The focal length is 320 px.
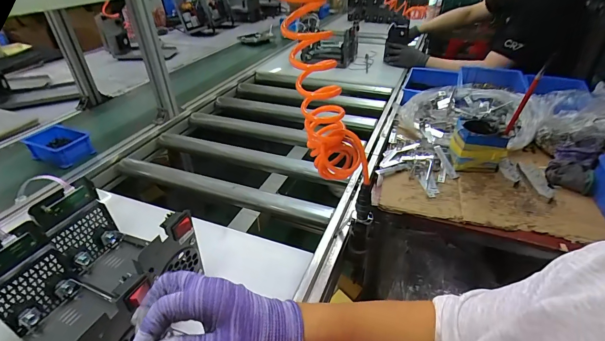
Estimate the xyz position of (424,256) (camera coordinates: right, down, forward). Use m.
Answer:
(0.339, 0.239, 0.903)

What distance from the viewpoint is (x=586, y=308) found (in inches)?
7.91

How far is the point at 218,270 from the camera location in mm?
578

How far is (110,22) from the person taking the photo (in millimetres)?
1376

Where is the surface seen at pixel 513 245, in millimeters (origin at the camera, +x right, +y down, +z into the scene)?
(408, 145, 628)

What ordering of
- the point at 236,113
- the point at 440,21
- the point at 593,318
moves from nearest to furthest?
1. the point at 593,318
2. the point at 236,113
3. the point at 440,21

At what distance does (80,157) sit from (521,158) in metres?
1.085

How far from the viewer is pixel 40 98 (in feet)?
3.587

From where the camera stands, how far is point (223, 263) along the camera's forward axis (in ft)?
1.907

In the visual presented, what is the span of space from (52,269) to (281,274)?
0.342m

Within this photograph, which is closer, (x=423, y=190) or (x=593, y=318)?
(x=593, y=318)

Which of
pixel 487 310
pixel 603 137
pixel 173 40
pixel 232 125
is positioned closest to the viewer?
pixel 487 310

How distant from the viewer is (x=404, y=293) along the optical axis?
866mm

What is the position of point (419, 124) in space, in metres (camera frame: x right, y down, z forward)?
(0.328, -0.129, 0.909)

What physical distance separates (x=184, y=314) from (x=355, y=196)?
0.484m

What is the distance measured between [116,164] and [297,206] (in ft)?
1.625

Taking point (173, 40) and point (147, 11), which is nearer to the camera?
point (147, 11)

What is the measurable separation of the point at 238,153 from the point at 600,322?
0.785 metres

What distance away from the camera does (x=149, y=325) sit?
10.39 inches

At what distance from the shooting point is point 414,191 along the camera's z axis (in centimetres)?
73.4

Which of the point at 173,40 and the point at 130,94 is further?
the point at 173,40

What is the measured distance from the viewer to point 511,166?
761mm

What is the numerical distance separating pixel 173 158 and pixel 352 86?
690 millimetres
